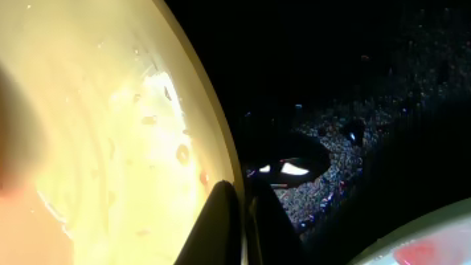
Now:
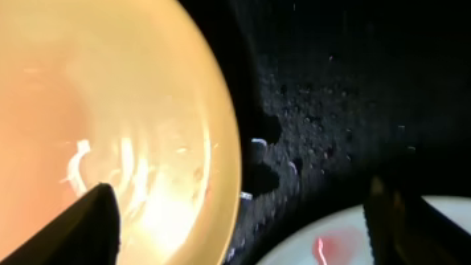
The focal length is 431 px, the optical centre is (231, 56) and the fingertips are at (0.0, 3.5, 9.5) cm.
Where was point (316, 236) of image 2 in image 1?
[404, 245]
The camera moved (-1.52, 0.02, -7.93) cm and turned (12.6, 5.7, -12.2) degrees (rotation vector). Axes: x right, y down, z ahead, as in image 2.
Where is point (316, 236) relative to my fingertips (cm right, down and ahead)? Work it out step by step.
In image 1: (404, 245)
Lens distortion: small
Without the rotation = (404, 245) rotated by (-12.6, -5.7, 12.2) degrees = (318, 396)
Shift in y = 396 − 236 = 160 px
Pixels from centre = 396 − 56 = 340 px
Depth = (focal length × move down − pixels from centre × move ahead) / shift = (431 × 0.02 − 340 × (-7.93)) / 160 = (8.62 − (-2696.2)) / 160 = 2704.82 / 160 = 16.9 cm
Right of the camera = (x − centre x) × depth / focal length = (316 − 231) × 16.9 / 431 = 3.3 cm
Down from the camera = (y − centre y) × depth / focal length = (236 − 56) × 16.9 / 431 = 7.1 cm
From the fingertips = (right, down, depth) − fingertips = (3.3, 7.1, 16.9) − (0.0, 3.5, 9.5) = (3.3, 3.6, 7.4) cm
Is that point where the fingertips would close? no
